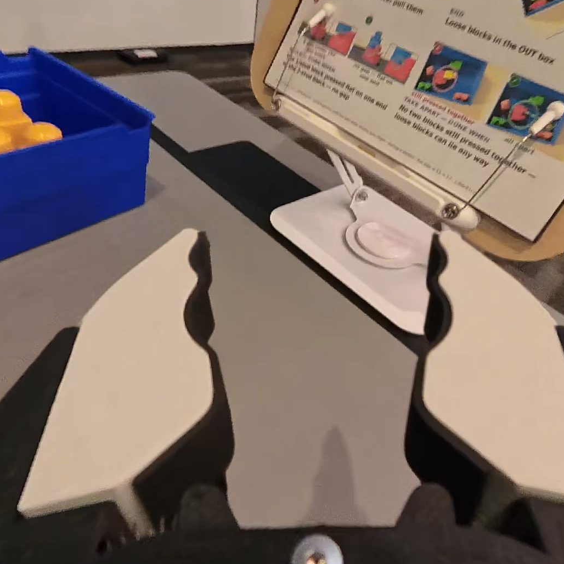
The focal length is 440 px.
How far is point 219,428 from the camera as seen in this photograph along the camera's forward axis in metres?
0.077

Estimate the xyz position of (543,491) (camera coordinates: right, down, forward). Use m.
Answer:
(0.037, 0.029, 0.060)

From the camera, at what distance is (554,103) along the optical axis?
0.255 m

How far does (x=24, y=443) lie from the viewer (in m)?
0.073

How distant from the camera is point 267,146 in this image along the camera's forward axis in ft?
2.071

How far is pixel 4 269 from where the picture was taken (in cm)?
39.8

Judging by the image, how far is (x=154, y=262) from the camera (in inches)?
4.48

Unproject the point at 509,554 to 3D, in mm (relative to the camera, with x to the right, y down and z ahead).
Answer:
(27, 31, 51)

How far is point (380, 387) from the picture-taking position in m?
0.352

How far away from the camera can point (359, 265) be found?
1.490 ft

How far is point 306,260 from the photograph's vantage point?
0.458 metres
